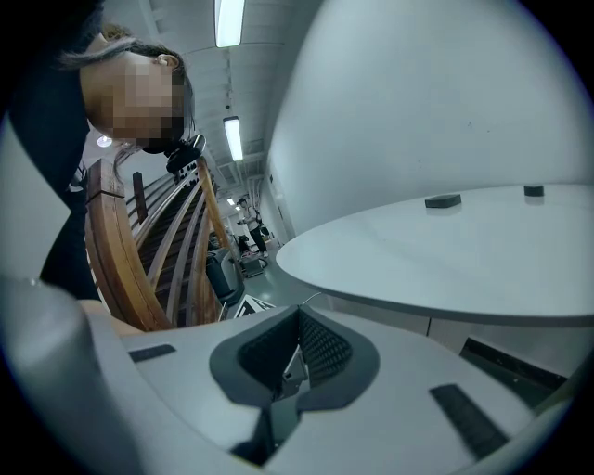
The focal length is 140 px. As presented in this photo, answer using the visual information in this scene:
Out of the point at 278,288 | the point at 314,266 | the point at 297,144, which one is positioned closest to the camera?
the point at 314,266

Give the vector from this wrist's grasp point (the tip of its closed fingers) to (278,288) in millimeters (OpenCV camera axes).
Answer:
(-292, 680, 1774)

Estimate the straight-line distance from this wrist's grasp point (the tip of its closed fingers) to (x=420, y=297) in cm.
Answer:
9.4

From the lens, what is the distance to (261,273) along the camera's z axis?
102.96 inches

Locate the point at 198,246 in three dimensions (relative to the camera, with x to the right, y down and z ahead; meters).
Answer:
(-1.167, 0.112, 1.400)

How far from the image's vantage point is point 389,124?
0.500m

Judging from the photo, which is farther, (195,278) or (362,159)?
(195,278)

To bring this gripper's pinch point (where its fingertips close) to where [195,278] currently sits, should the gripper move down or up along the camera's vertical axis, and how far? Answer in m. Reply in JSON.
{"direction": "down", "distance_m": 0.338}

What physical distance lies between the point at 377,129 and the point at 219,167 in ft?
11.166

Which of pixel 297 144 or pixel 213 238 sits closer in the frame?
pixel 297 144

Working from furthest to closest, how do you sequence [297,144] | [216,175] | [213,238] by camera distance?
[216,175]
[213,238]
[297,144]

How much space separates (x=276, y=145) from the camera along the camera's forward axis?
203.9 centimetres

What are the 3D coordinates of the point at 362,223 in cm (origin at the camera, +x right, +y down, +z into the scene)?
(16.3, -3.5, 35.2)

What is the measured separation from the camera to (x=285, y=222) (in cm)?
322.8

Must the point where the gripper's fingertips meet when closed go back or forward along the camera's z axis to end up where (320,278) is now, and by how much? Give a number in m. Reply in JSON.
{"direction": "forward", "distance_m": 0.040}

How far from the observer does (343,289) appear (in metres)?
0.114

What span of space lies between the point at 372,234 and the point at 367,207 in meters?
0.735

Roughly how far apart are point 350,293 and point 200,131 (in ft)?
9.568

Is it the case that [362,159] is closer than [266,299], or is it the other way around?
[362,159]

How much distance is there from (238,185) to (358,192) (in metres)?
4.339

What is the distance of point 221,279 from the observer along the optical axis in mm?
1599

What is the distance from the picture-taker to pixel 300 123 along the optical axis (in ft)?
3.944

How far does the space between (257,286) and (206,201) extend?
169.5 centimetres

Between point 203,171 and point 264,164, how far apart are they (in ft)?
5.089

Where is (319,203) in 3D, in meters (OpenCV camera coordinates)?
(0.207, -0.351, 1.470)

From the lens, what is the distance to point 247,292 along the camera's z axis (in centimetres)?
199.0

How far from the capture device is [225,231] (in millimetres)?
2409
